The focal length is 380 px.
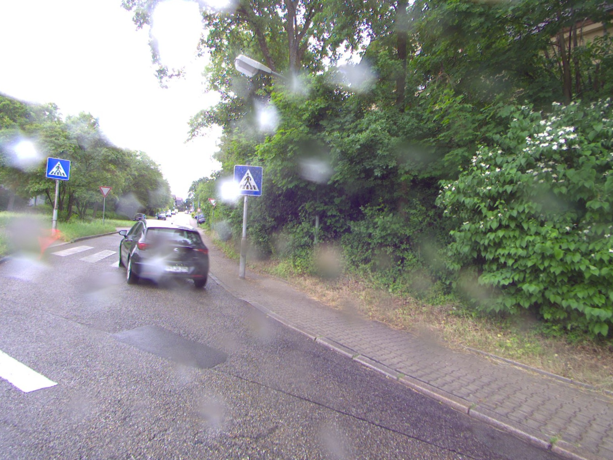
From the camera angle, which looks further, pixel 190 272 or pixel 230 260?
pixel 230 260

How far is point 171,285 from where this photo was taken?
782 cm

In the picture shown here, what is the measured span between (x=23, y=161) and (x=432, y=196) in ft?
64.0

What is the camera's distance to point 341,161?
8.62 metres

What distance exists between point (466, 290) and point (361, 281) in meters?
2.68

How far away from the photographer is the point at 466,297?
7344mm

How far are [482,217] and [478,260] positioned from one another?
0.80 metres

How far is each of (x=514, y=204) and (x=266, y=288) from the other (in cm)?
587

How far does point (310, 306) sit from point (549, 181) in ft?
15.2

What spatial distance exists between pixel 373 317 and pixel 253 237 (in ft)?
23.5

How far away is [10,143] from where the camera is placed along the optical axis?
1688 cm

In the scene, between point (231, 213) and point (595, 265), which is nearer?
point (595, 265)

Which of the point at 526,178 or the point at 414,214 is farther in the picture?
the point at 414,214

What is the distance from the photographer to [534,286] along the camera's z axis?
229 inches

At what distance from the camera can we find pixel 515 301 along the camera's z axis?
609cm

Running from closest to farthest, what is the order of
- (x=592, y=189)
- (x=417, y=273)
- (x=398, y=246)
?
(x=592, y=189) → (x=417, y=273) → (x=398, y=246)

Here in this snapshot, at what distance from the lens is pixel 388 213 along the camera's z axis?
981 cm

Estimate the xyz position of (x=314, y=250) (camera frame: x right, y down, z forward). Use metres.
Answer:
(0.22, 0.56, 10.83)

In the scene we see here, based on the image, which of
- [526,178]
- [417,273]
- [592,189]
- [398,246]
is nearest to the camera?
[592,189]

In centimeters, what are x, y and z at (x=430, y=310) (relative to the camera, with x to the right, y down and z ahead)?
(240, 152, 748)

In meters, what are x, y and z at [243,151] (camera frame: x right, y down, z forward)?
(-2.35, -2.78, 13.87)

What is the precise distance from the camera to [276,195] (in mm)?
12446

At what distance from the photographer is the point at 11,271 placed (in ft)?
25.4
